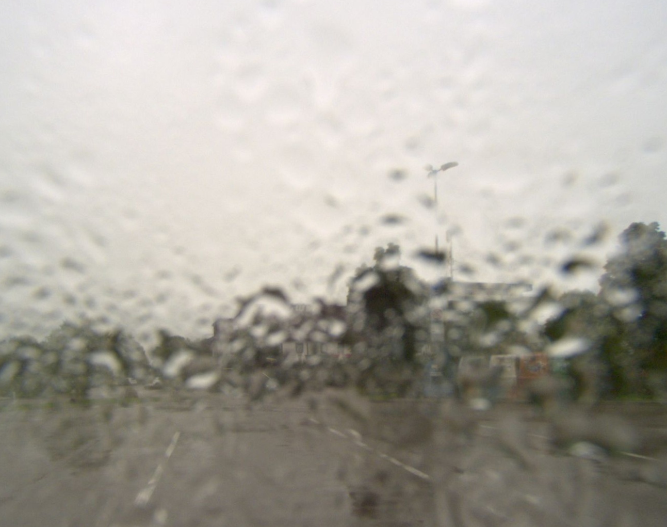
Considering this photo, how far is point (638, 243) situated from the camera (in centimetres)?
2081

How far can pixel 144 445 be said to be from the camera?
31.0 feet

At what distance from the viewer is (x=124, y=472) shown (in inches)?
272

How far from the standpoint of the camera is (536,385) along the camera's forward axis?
17378 mm

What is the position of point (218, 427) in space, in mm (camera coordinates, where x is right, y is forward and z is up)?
(-3258, 12364, -4534)

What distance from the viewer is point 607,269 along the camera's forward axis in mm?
21600

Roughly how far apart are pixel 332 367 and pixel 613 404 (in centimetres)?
3258

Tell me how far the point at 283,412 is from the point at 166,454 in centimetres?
837

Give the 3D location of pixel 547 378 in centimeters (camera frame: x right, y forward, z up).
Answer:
(759, 1715, -417)

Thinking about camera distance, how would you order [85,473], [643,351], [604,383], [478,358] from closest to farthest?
[85,473], [604,383], [478,358], [643,351]

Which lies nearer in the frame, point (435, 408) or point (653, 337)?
point (435, 408)

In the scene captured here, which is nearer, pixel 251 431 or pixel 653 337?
pixel 251 431

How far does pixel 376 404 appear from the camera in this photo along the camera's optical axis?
1929cm

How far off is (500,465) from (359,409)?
10324 mm

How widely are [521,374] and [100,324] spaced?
23.2 metres

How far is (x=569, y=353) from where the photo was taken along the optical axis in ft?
62.1

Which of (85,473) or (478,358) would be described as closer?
(85,473)

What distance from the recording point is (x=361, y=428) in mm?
11842

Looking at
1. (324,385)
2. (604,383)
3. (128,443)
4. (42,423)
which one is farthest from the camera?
(324,385)

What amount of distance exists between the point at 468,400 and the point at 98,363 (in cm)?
2214

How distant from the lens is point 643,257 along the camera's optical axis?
804 inches

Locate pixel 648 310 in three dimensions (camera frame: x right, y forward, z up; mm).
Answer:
(11896, 19286, -1965)

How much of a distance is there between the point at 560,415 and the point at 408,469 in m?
12.2
